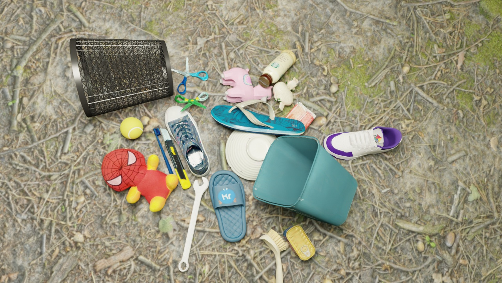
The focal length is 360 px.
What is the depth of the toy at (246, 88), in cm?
113.9
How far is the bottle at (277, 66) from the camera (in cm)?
114.0
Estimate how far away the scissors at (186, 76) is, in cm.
114.8
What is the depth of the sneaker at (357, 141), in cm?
112.3
